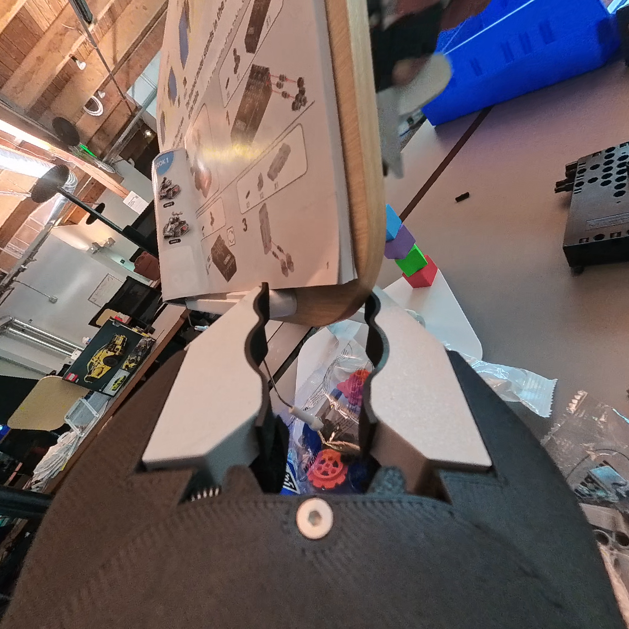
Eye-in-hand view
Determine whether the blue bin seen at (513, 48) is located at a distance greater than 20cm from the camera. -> yes
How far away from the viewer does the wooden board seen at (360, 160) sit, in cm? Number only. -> 10.2
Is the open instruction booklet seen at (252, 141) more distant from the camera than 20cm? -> no
